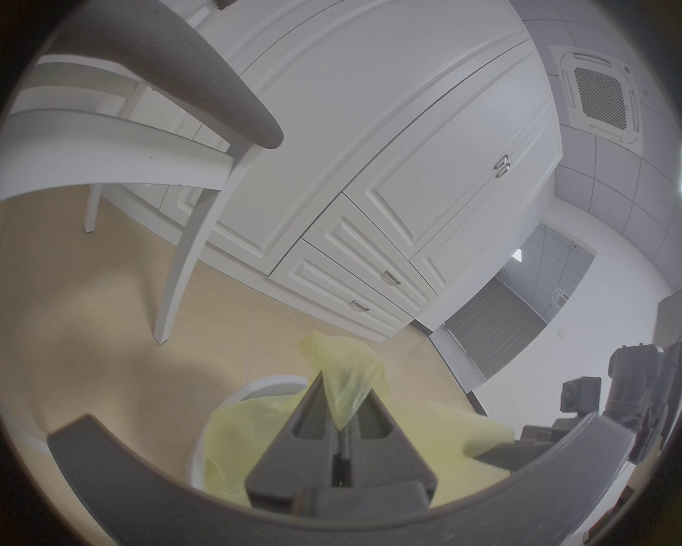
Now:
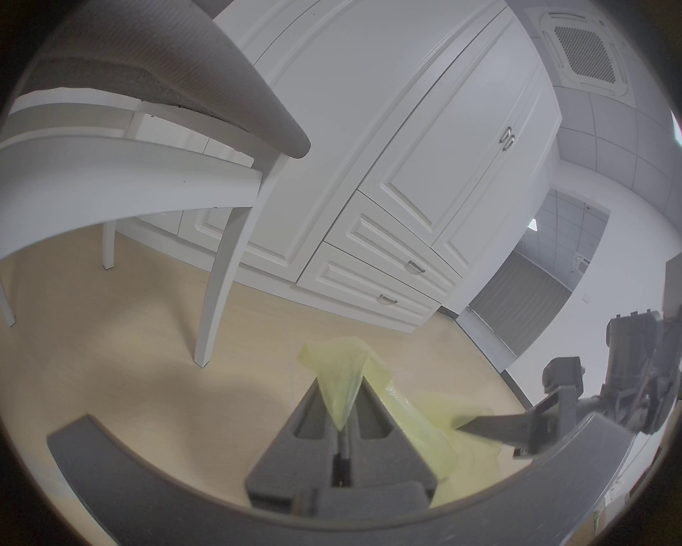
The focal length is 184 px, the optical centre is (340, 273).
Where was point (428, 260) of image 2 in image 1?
[405, 273]
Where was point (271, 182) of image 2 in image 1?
[242, 169]
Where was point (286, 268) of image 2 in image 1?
[261, 259]
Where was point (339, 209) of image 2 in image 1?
[321, 209]
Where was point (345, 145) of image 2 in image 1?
[336, 146]
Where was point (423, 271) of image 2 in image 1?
[399, 283]
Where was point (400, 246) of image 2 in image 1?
[378, 254]
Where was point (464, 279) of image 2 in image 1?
[440, 297]
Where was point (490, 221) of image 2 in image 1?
[472, 244]
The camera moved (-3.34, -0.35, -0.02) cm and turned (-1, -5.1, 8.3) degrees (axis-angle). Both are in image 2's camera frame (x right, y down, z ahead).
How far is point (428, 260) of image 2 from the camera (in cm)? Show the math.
In image 1: (405, 273)
Lens distortion: small
With the camera's turn undone = (405, 273) rotated by (1, 5.1, -8.3) degrees = (423, 259)
Parallax in x = 423 - 428 = -5 px, too small to triangulate
Depth ≈ 72.8 cm
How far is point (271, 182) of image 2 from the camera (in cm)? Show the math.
In image 1: (242, 169)
Lens distortion: too large to triangulate
Depth ≈ 18.2 cm
